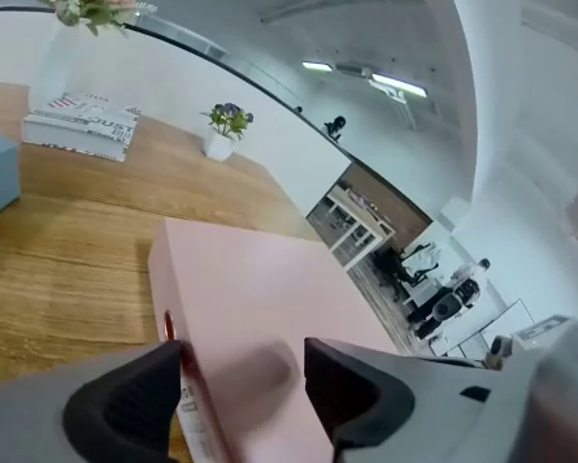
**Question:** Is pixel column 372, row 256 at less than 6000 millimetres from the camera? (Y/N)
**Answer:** Y.

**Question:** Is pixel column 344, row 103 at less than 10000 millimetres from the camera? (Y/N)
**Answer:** Y.

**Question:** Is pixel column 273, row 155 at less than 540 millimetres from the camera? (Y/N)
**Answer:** N.

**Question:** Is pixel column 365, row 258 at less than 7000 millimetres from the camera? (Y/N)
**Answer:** Y.

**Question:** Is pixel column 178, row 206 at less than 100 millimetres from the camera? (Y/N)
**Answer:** N.

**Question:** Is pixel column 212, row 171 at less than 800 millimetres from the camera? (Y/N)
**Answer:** Y.

